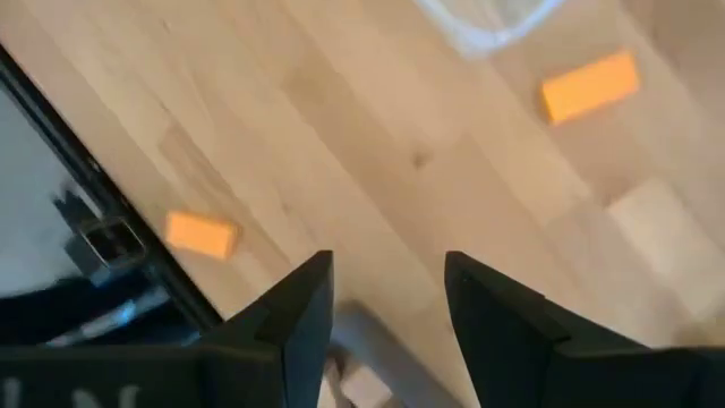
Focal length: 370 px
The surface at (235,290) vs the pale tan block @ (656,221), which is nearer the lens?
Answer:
The pale tan block @ (656,221)
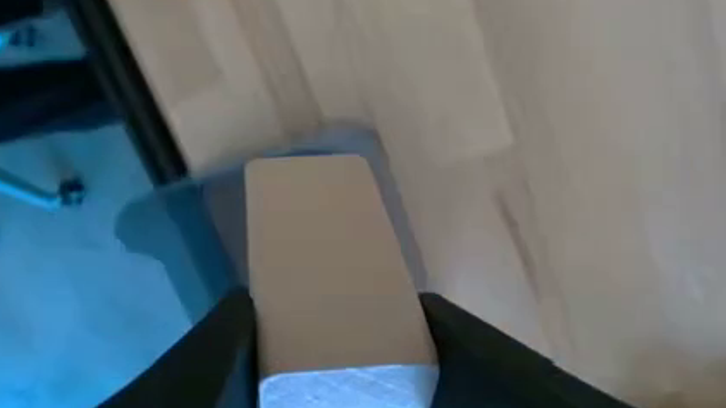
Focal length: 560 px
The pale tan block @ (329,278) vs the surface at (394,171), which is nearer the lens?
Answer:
The pale tan block @ (329,278)
